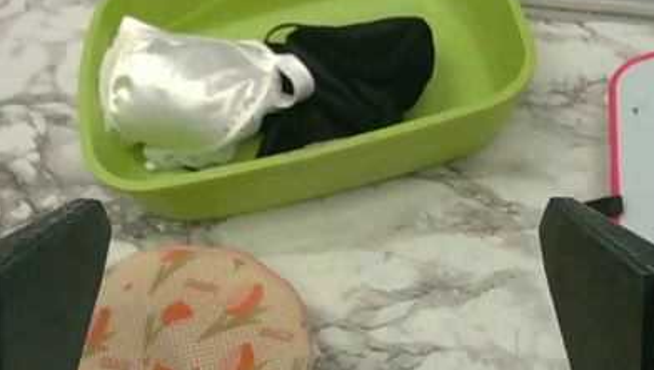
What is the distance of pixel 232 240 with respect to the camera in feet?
1.866

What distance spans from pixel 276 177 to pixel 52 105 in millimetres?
296

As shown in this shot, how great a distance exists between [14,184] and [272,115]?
243 millimetres

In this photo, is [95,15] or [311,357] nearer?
[311,357]

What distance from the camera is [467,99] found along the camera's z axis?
1.966ft

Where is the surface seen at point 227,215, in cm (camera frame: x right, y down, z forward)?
(-7.7, 2.3, 57.4)

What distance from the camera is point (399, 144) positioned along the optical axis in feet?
1.705

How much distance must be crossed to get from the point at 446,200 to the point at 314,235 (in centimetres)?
10.5

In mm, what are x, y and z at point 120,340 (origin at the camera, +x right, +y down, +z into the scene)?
(-133, 100, 484)

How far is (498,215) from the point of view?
21.40 inches

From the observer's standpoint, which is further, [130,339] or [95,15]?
[95,15]

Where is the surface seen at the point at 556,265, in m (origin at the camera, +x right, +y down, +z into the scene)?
(0.044, 0.015, 0.139)

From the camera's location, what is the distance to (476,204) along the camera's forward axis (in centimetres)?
55.2

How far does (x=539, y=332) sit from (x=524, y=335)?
0.034 ft

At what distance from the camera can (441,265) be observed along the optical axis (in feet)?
1.725

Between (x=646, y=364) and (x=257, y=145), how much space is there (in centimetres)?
51.4

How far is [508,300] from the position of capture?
50.0 centimetres

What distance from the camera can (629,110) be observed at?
1.721ft

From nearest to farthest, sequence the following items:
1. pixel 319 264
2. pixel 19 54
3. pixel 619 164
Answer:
pixel 619 164
pixel 319 264
pixel 19 54

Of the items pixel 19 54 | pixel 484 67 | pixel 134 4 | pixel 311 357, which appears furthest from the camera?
pixel 19 54

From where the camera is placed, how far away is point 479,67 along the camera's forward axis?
0.613 m

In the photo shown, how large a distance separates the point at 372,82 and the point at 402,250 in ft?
0.430
